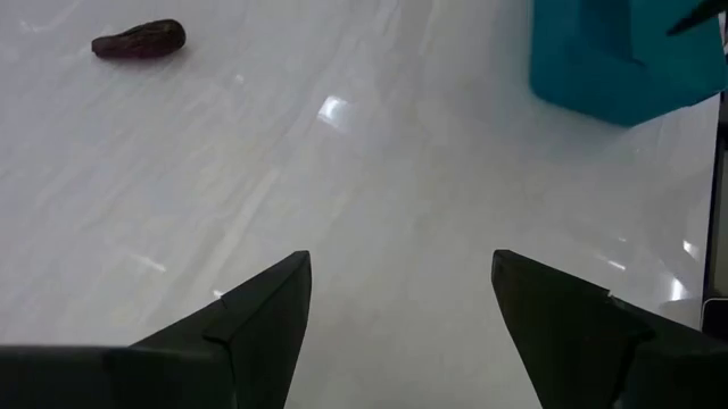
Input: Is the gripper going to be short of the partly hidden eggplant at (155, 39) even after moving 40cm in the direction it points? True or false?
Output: false
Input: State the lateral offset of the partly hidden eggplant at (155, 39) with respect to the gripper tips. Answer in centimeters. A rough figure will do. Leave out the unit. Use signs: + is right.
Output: -15
